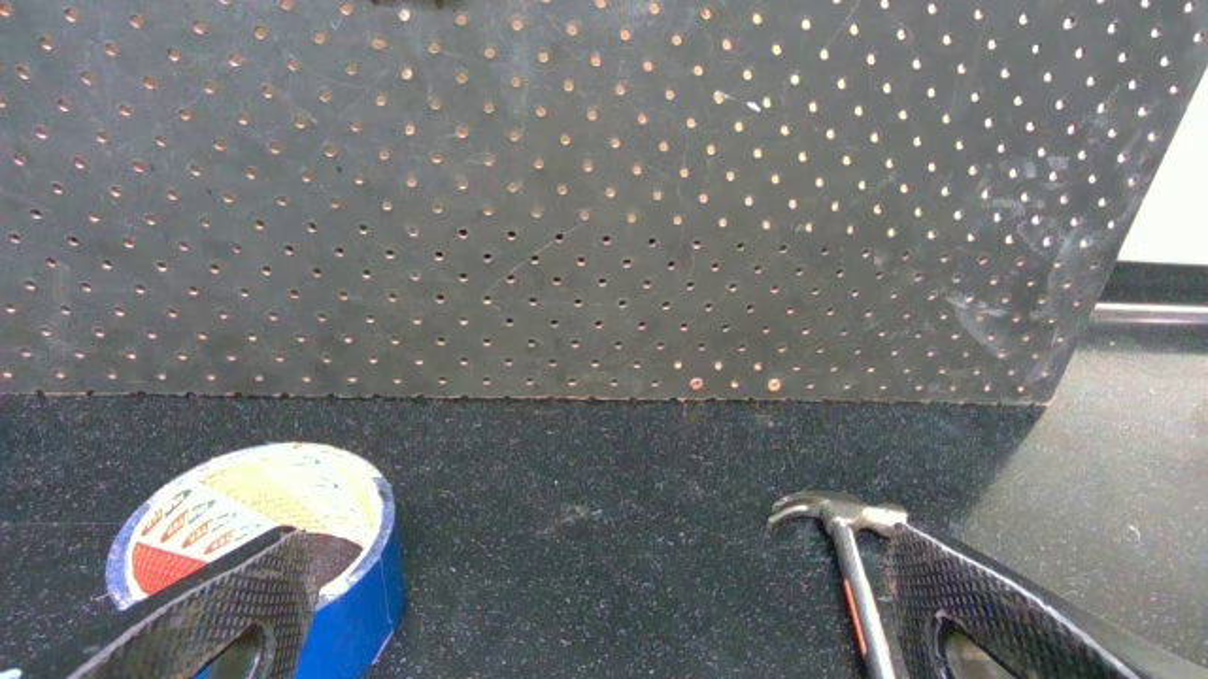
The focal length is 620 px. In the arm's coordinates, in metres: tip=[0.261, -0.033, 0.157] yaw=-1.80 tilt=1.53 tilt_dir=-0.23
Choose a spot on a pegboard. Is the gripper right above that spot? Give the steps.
Pegboard: pixel (623, 198)
Spot straight below the gripper: below the image
Error right in the image: about 0.008 m
Error up in the image: about 0.250 m
Image right, in the arm's axes = (cos(yaw), sin(yaw)) = (cos(-1.80), sin(-1.80)) = (-0.227, -0.974)
Image up, in the arm's axes = (-sin(yaw), cos(yaw)) = (0.974, -0.227)
Move = error right * image right + error up * image up = 0.008 * (-0.227, -0.974) + 0.250 * (0.974, -0.227) = (0.242, -0.065) m
Goal = tip + move = (0.261, -0.033) + (0.242, -0.065) = (0.503, -0.098) m
Length of the move = sqrt(0.242^2 + (-0.065)^2) = 0.251 m
Lined up (within 0.02 m)? 0.251 >= 0.02, so no
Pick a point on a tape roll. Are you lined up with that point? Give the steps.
Tape roll: pixel (304, 487)
Spot straight below the gripper: below the image
Error right in the image: about -0.116 m
Error up in the image: about 0.119 m
Image right, in the arm's axes = (cos(yaw), sin(yaw)) = (cos(-1.80), sin(-1.80)) = (-0.227, -0.974)
Image up, in the arm's axes = (-sin(yaw), cos(yaw)) = (0.974, -0.227)
Move = error right * image right + error up * image up = -0.116 * (-0.227, -0.974) + 0.119 * (0.974, -0.227) = (0.142, 0.086) m
Goal = tip + move = (0.261, -0.033) + (0.142, 0.086) = (0.403, 0.053) m
Length of the move = sqrt(0.142^2 + 0.086^2) = 0.166 m
Lined up (within 0.02 m)? 0.166 >= 0.02, so no
